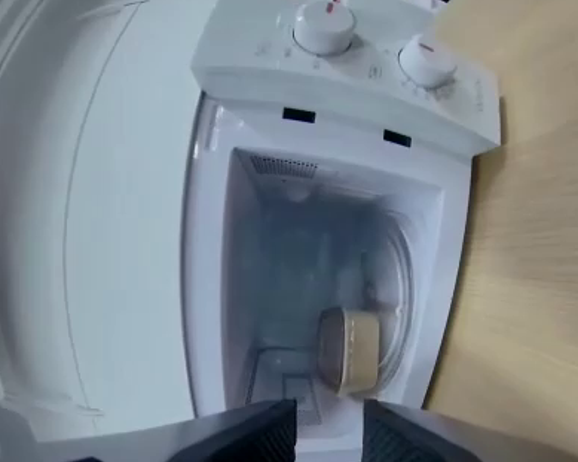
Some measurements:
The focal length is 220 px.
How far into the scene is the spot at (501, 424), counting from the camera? Roughly 3.2 inches.
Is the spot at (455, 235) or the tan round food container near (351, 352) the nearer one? The spot at (455, 235).
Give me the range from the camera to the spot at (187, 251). Roughly 6.4 inches.
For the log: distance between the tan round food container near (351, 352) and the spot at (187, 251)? Roughly 7.7 inches.
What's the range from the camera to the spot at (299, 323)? Roughly 16.6 inches.
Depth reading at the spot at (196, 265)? Roughly 6.4 inches.
